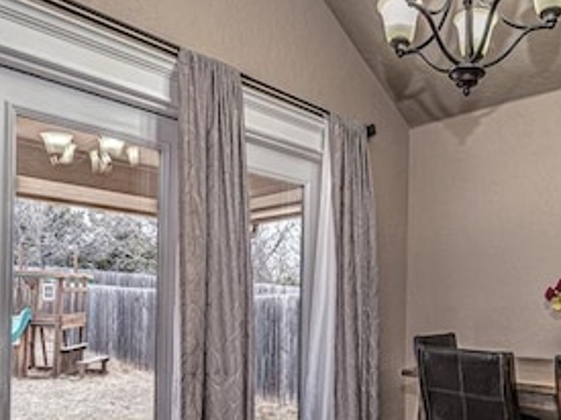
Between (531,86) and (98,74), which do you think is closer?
(98,74)

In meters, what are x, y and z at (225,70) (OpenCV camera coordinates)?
(-0.22, -0.63, 2.67)

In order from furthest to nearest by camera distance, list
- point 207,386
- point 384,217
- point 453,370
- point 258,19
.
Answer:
point 384,217 → point 258,19 → point 207,386 → point 453,370

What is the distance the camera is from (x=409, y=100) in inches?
142

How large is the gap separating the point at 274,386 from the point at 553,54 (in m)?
2.44

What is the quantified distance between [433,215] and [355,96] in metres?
0.94

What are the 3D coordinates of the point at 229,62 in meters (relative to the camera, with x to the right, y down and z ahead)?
(-0.21, -0.70, 2.82)

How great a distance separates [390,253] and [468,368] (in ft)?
5.48

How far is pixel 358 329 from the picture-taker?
2995 mm

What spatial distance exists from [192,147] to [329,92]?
45.4 inches

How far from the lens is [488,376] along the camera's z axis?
1.83 m

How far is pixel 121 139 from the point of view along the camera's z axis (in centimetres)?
249

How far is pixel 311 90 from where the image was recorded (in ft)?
10.4

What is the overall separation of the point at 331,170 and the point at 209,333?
1228mm

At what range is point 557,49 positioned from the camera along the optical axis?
2.80 meters

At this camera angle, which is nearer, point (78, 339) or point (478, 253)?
point (78, 339)

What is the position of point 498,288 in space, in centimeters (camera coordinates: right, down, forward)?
(140, 49, 307)

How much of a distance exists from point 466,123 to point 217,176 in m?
1.86

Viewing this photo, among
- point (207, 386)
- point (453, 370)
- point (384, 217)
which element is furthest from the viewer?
point (384, 217)

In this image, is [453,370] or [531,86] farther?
[531,86]

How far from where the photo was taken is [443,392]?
6.56 feet

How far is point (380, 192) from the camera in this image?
352 centimetres

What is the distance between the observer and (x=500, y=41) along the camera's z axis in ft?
9.58
